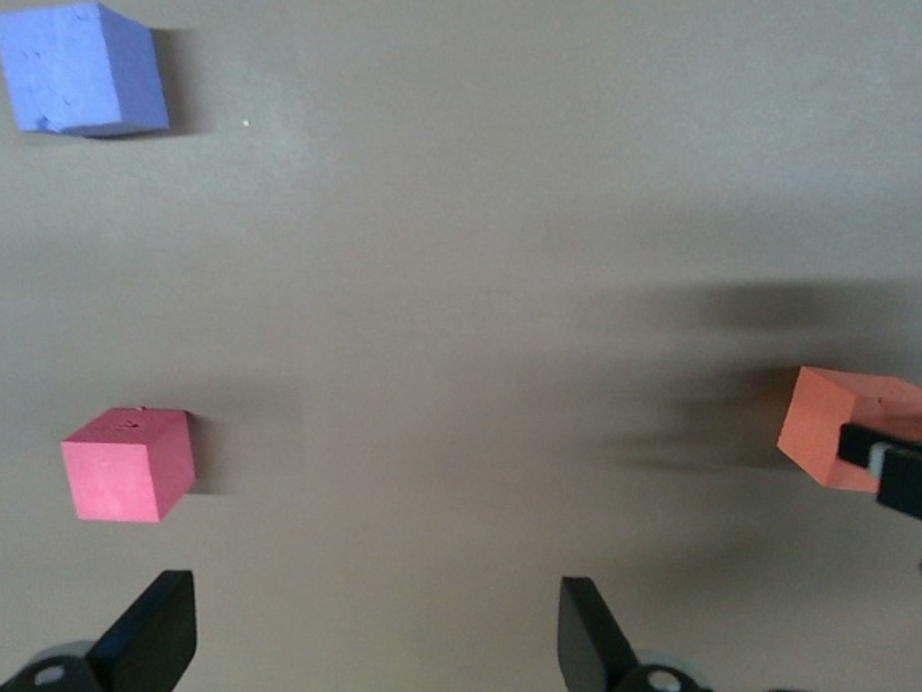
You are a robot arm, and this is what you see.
Quick one: fingertip distance to the small matte orange foam cube at <831, 397>? Use m. Tell me briefly.
Looks like 0.341 metres.
How far ahead along the tool axis is the pinkish-red cube at <130, 466> from the TCP? Use m. Tell me briefly.
Looks like 0.242 metres.
Please give the horizontal and the vertical move that line up the jaws with the purple-blue cube at <80, 59>. Use m. Answer in a sentence.
0.171 metres to the left and 0.217 metres up should do it.
